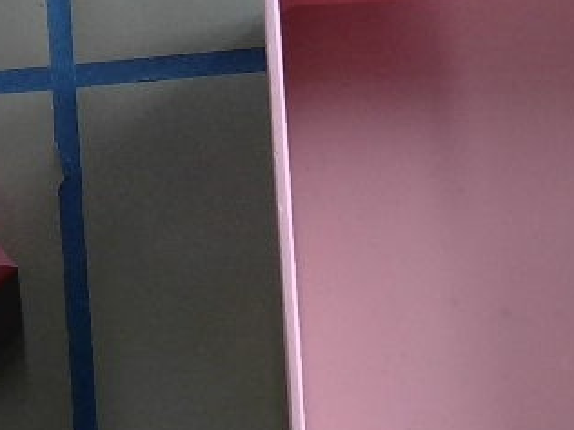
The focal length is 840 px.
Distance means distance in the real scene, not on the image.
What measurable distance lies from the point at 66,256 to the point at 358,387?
0.434 ft

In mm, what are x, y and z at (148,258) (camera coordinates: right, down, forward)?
(-58, 18, 346)

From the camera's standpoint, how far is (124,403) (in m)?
0.343

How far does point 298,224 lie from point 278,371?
0.061m

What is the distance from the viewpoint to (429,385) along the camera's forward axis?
0.351m

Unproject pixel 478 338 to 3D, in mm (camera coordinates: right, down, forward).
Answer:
(77, 50, 354)

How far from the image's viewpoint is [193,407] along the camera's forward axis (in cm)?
34.5

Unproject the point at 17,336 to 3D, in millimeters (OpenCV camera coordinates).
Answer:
(-113, 51, 340)

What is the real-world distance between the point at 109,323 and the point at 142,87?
100 mm

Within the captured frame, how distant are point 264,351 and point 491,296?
0.095m

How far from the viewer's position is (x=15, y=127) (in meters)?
0.344

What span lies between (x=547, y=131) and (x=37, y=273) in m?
0.219

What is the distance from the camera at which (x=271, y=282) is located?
35.0 cm

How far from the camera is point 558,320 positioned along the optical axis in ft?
1.169

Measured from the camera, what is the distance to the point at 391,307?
351 millimetres

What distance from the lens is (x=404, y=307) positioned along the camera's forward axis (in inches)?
13.85

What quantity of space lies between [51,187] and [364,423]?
0.531 feet

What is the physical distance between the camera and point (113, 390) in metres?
0.343
